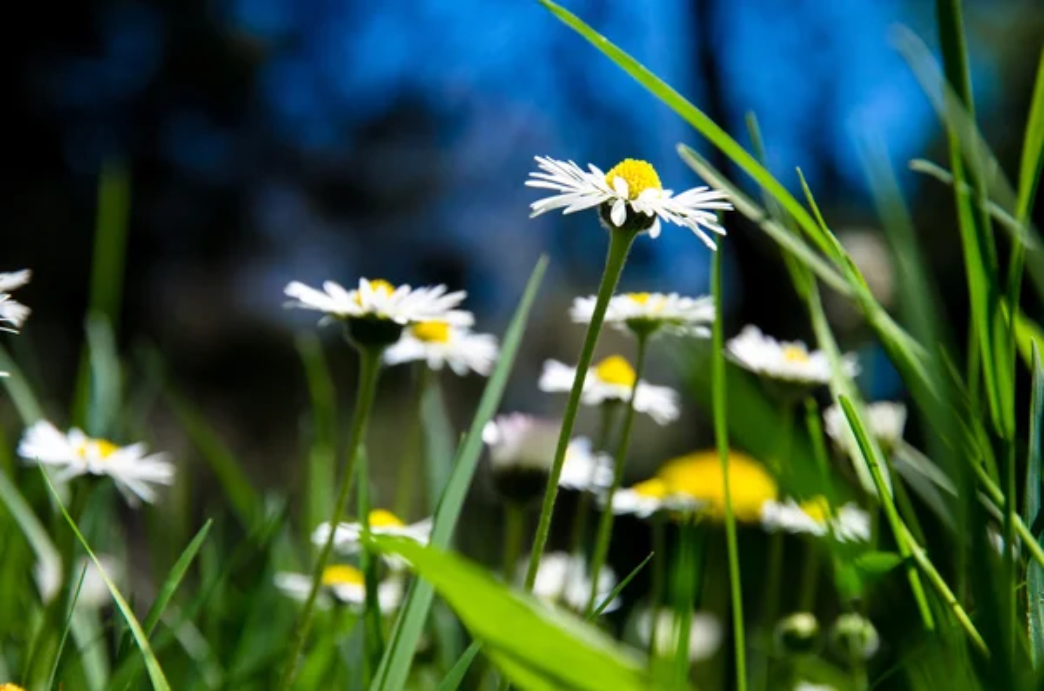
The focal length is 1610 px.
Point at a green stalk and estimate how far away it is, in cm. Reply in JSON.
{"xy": [571, 406], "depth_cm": 17.5}
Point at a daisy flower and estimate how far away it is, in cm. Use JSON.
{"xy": [627, 197], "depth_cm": 19.4}
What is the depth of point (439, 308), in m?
0.218
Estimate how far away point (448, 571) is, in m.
0.113
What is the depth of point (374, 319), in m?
0.215
